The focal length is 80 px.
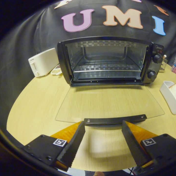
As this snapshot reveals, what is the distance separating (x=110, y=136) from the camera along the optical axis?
156mm

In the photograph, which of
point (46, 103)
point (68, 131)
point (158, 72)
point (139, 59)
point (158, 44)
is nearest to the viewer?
point (68, 131)

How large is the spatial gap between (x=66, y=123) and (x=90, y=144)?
0.10 m

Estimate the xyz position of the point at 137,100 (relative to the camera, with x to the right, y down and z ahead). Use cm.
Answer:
(16.1, 4.6, 22.7)

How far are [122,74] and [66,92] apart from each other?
235 millimetres

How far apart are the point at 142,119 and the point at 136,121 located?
1.7 centimetres

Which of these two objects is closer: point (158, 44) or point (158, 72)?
point (158, 44)

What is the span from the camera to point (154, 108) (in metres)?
0.18

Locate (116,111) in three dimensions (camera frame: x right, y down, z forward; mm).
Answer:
(80, 77, 213)

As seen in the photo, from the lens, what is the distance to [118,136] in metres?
0.15

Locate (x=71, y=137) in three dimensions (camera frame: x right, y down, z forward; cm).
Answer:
(-2.7, 7.4, 8.6)

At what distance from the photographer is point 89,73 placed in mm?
303

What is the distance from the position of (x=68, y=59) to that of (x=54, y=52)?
1.177 feet

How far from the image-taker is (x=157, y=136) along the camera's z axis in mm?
48

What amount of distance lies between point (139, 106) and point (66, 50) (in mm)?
302

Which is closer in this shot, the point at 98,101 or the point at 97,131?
the point at 97,131

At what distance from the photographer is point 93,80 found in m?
0.29

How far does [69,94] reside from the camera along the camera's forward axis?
310 millimetres

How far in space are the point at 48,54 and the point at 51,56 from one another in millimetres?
42

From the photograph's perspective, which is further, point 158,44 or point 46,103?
point 46,103

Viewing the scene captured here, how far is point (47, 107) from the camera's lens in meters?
0.27

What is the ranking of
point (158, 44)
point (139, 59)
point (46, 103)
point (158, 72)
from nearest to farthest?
point (158, 44)
point (139, 59)
point (46, 103)
point (158, 72)

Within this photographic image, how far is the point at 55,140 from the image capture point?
6.7cm
